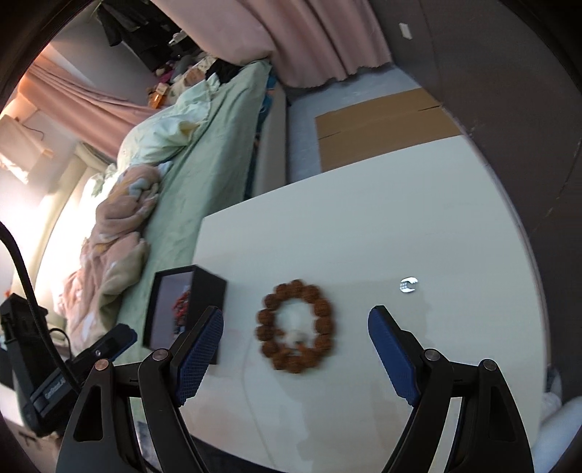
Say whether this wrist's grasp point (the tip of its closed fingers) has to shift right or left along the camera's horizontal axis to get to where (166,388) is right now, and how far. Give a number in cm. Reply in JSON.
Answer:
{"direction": "left", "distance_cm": 4.2}

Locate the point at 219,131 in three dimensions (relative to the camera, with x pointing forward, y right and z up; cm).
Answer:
(58.6, -22.6, 36.0)

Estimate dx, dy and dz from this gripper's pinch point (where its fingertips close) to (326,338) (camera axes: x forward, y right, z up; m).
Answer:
(0.059, 0.028, -0.042)

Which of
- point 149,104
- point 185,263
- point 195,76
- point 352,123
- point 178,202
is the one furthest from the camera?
point 149,104

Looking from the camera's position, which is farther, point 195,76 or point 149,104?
point 149,104

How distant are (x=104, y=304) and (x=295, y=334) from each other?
1.564 feet

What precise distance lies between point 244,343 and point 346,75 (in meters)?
1.62

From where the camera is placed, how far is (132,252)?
417mm

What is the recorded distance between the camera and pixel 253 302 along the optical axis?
0.26 meters

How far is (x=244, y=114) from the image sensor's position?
2.182ft

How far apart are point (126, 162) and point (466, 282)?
195.7cm

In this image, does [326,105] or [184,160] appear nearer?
[184,160]

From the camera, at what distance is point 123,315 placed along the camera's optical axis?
41.6cm

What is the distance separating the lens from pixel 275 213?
0.990 ft

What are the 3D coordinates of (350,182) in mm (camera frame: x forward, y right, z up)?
(262, 70, 84)

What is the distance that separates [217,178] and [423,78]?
117.1 centimetres

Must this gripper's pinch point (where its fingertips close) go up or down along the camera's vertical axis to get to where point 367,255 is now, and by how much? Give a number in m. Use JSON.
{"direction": "up", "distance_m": 0.032}

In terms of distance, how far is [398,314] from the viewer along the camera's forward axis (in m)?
0.18

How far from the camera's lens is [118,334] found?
134 millimetres

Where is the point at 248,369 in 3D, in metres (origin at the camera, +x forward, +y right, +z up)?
(0.222, -0.050, -0.133)

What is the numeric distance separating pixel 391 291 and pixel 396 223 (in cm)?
7.0

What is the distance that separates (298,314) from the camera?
22.3 centimetres

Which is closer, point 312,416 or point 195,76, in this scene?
point 312,416

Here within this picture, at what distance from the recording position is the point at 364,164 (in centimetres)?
26.2

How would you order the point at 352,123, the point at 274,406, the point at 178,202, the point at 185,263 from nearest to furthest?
the point at 274,406 < the point at 185,263 < the point at 178,202 < the point at 352,123

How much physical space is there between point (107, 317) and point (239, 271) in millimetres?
437

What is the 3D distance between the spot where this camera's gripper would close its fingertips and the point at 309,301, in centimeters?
8.6
